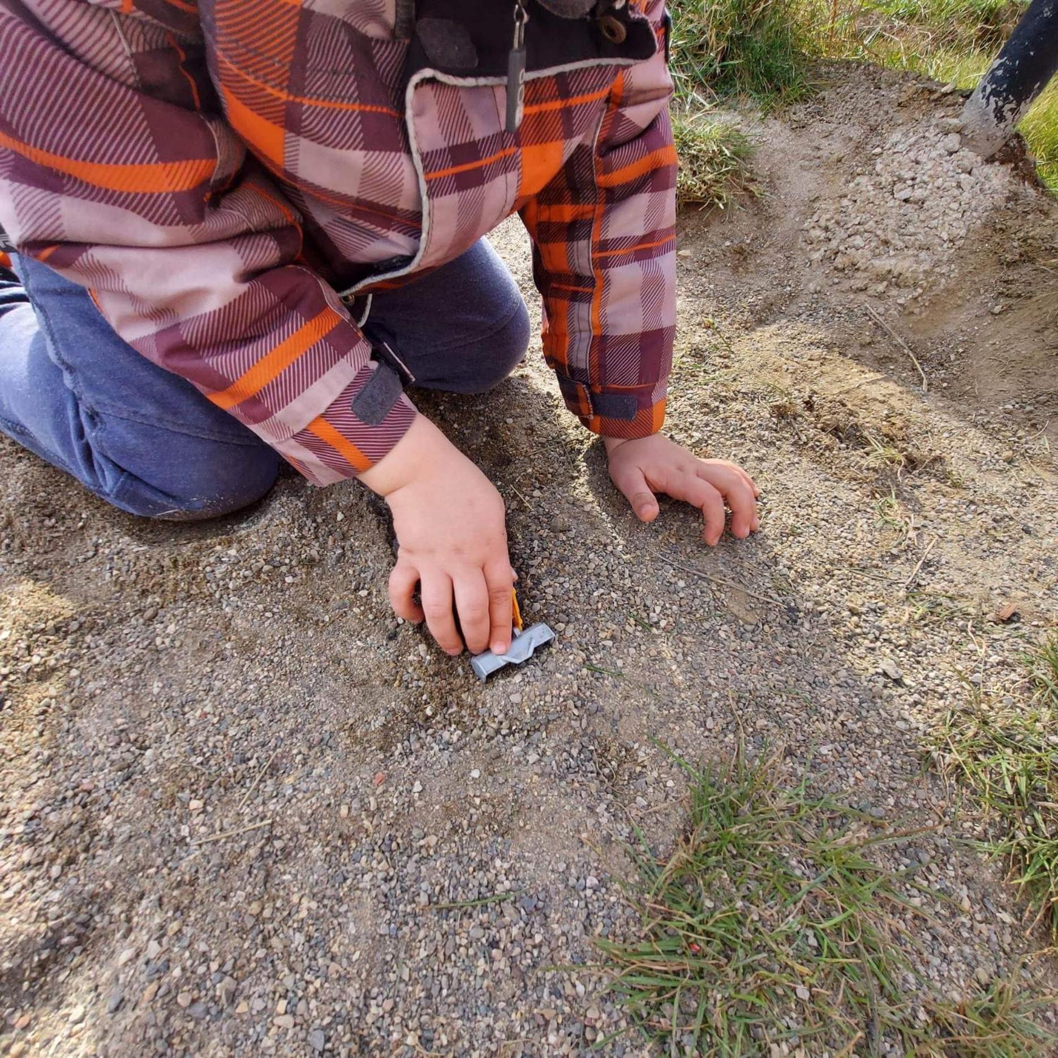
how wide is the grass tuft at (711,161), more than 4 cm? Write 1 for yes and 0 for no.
1
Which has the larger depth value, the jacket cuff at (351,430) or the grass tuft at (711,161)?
the grass tuft
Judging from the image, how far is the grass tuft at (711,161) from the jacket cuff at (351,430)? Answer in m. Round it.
approximately 0.62 m
